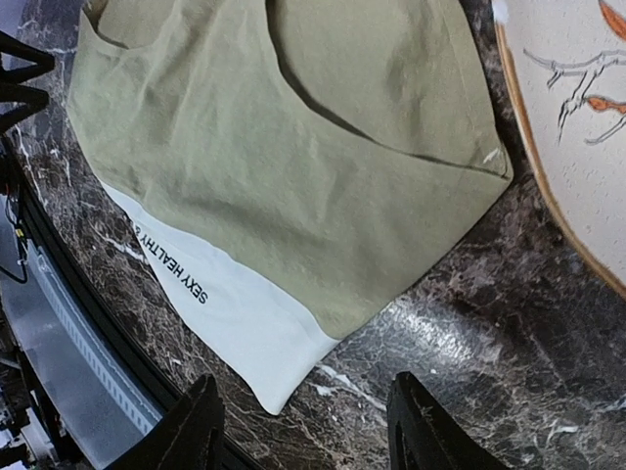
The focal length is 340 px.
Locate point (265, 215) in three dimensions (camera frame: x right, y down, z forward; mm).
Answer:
(-19, -9, 163)

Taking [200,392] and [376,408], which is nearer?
[200,392]

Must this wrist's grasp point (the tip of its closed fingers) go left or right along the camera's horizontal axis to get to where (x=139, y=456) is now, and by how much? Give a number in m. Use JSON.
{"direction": "left", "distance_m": 0.033}

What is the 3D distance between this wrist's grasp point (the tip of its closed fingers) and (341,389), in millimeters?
74

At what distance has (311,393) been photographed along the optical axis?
0.17 meters

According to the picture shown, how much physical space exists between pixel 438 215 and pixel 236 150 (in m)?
0.10

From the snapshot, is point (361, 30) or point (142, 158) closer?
point (361, 30)

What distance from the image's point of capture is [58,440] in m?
0.61

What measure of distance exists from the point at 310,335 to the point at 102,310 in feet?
0.76

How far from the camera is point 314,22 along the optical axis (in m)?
0.13

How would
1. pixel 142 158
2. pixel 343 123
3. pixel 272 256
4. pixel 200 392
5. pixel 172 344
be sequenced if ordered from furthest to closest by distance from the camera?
pixel 172 344 > pixel 142 158 > pixel 272 256 > pixel 343 123 > pixel 200 392

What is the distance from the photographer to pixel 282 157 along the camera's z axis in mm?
154

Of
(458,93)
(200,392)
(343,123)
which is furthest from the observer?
(343,123)

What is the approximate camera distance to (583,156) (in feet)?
0.27

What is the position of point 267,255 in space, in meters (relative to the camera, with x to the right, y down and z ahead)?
(-0.018, 0.010, 0.166)

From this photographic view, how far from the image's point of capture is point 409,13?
0.372 ft

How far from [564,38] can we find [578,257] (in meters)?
0.08

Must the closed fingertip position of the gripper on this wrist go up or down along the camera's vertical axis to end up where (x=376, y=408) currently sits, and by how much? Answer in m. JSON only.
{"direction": "down", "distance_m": 0.036}

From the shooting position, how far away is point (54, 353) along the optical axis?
16.03 inches

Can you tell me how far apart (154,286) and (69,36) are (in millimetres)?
291

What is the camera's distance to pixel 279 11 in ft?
0.46

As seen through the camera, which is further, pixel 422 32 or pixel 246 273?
pixel 246 273

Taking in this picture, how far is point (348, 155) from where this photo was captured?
138 mm

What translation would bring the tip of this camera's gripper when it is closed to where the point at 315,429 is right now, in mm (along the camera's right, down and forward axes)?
(6, 61, 79)

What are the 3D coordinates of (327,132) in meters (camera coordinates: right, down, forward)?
(0.010, -0.044, 0.141)

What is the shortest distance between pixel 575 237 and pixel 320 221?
0.341ft

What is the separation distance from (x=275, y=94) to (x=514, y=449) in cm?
20.9
